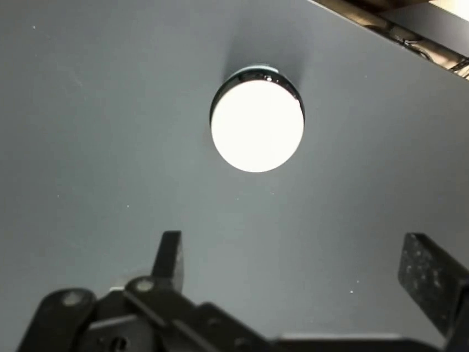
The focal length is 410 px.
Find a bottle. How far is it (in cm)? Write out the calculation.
Position in the image: (257, 127)
Edges: (209, 119), (304, 119)
Span in the image = 304 - 209 = 95 px
Physical span ≈ 5.7 cm
Depth = focal length * physical span / span in the image = 410 * 5.7 / 95 = 24.6 cm
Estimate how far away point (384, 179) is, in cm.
36.6
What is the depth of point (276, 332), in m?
0.43
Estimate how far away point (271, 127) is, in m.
0.24
